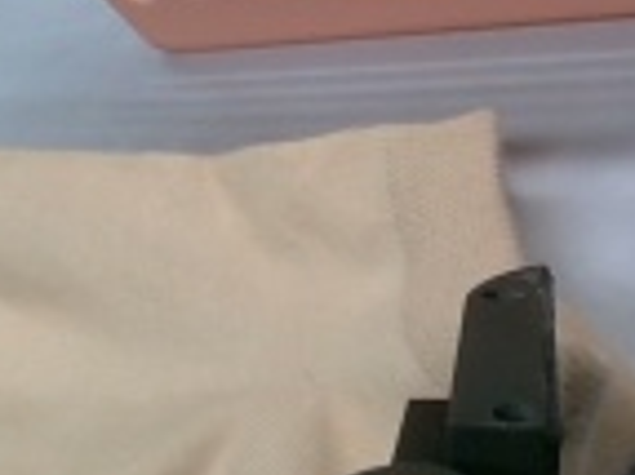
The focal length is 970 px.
Is it the surface at column 259, row 219 or the surface at column 206, row 113 that's farther from the camera? -> surface at column 206, row 113
Depth reading at the surface at column 242, row 162? Give it in inches. -> 7.1
The surface at column 206, row 113 and the surface at column 508, row 228: distance? Give it in inches. -> 3.8
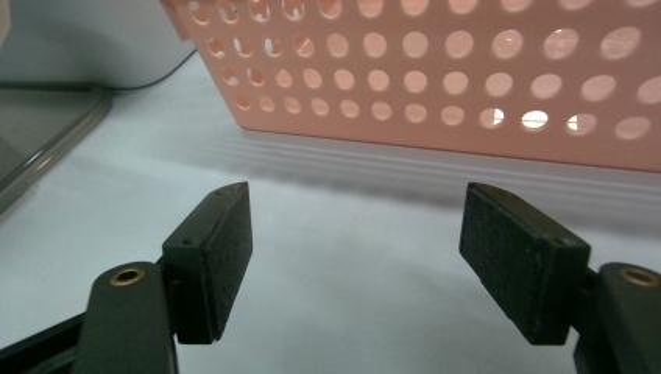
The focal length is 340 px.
Is it the surface at column 243, row 106 or the surface at column 282, row 225 that's farther from the camera? -> surface at column 243, row 106
Depth reading at the surface at column 102, row 56? Give it in inches. -> 9.5
The surface at column 337, row 156 and the surface at column 243, row 106: distance? Give it in inches. -> 2.3
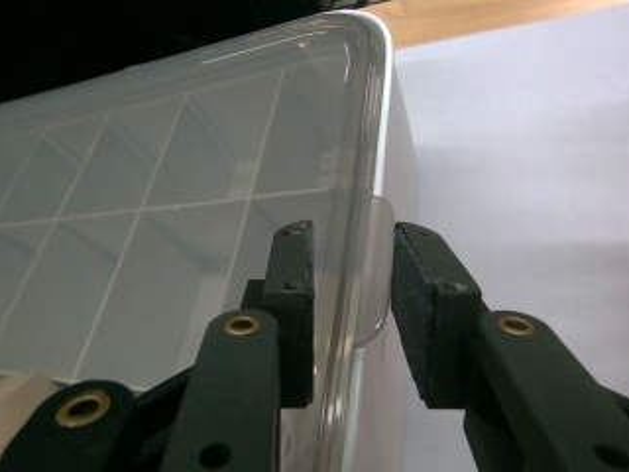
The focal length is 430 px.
Is it the surface at column 500, row 435 or the surface at column 341, row 272 that's farther from the camera? -> surface at column 341, row 272
Depth reading at the surface at column 307, row 101? Give it in inches. -> 8.3
The surface at column 93, row 238 and the surface at column 95, row 120: distance? Give it in inches. -> 3.2
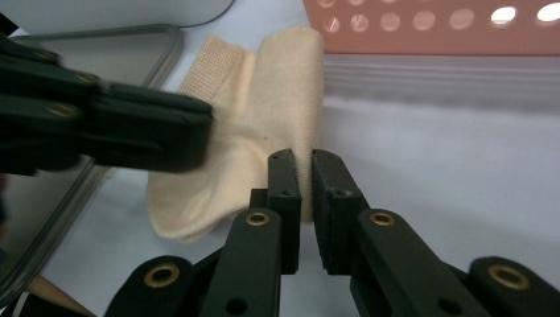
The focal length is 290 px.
Is it the surface at column 341, row 248 or the surface at column 136, row 102 that's farther from the camera? -> surface at column 136, row 102
Depth reading at the surface at column 428, row 115? Give it in inches. -> 5.2
The surface at column 428, row 115 and the surface at column 367, row 169: distance? Give it in inches. -> 1.5
